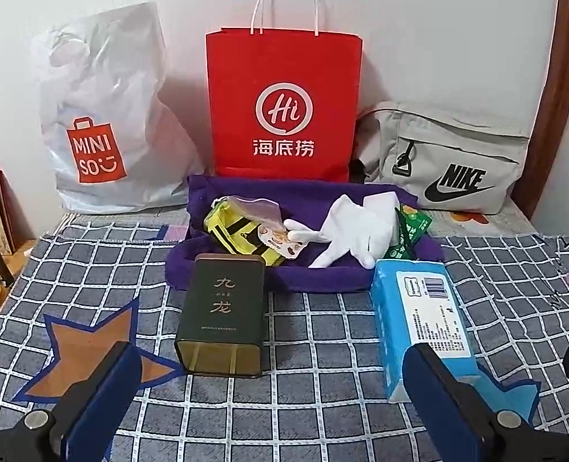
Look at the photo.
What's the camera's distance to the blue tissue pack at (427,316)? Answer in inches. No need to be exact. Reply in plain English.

Maybe 13 in.

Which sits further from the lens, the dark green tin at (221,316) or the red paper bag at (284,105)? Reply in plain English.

The red paper bag is more distant.

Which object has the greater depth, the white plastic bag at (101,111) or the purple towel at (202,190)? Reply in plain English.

That would be the purple towel.

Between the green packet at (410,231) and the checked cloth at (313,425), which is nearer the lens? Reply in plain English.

The checked cloth is the nearer one.

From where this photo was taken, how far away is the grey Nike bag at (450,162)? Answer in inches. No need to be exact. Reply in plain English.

Estimated at 22 in.

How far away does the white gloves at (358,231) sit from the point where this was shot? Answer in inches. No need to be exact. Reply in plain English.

Roughly 18 in.

